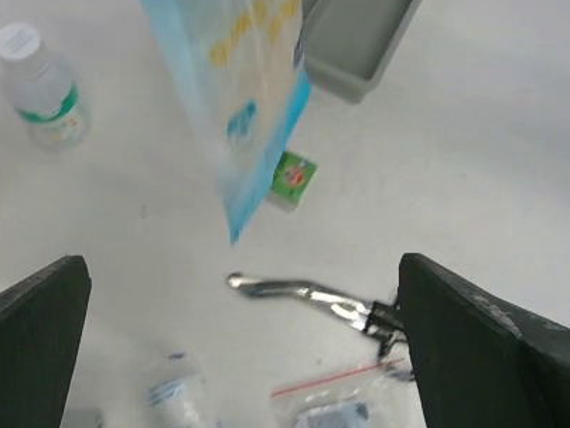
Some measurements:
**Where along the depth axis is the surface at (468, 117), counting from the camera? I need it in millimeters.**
450mm.

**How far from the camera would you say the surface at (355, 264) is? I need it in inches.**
15.6in.

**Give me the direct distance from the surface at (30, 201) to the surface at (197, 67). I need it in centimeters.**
28.2cm.

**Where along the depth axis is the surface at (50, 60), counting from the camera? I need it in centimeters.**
33.5cm.

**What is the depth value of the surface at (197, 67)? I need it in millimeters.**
152mm.

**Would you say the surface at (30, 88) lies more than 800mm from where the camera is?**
No.

